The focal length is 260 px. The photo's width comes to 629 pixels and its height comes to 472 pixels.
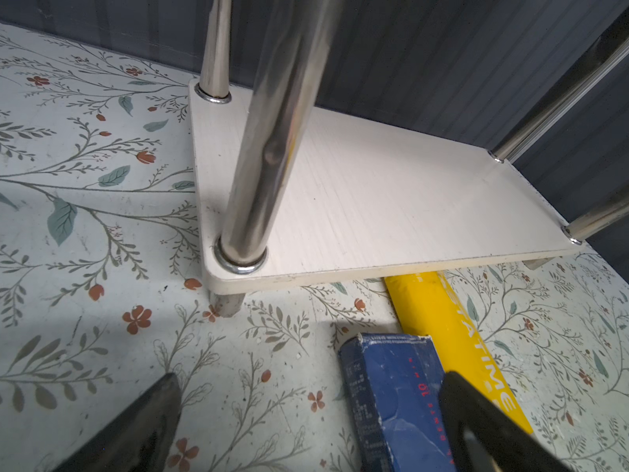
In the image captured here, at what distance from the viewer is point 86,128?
0.241m

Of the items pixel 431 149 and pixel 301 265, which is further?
pixel 431 149

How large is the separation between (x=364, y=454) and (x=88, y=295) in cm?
19.8

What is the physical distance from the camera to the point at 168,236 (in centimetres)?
21.1

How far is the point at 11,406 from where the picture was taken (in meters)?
0.127

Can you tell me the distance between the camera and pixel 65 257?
0.570 feet

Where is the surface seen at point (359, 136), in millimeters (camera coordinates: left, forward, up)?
(-51, 302, 106)

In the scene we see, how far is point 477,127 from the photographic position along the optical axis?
679mm

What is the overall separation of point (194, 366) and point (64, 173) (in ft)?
0.589

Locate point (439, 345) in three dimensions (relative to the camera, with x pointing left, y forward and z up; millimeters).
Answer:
(-103, 220, -84)

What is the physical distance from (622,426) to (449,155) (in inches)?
13.30

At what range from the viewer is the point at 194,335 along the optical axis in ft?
0.582

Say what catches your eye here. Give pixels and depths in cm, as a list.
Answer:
- narrow box [393,400]: 16.6 cm

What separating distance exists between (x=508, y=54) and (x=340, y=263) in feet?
2.082

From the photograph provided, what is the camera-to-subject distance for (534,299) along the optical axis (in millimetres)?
365

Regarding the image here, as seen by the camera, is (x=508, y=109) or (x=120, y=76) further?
(x=508, y=109)

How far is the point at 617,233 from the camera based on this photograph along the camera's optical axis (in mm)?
575
